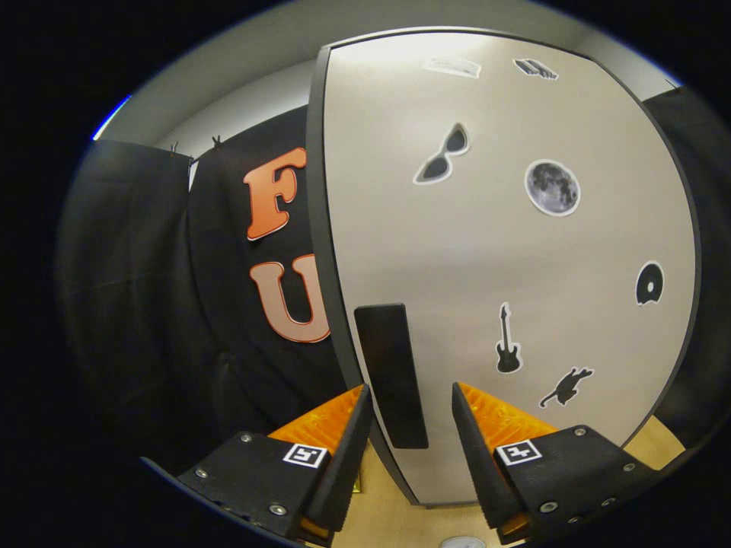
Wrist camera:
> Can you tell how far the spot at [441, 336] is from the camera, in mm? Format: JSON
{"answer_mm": 151}
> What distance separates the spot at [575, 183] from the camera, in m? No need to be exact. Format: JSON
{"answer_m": 0.11}
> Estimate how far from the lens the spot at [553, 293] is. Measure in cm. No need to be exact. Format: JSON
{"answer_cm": 13}
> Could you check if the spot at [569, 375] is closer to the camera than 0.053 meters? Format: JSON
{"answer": false}
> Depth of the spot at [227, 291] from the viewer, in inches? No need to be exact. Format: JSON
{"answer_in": 33}
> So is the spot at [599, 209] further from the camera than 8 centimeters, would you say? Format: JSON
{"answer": true}
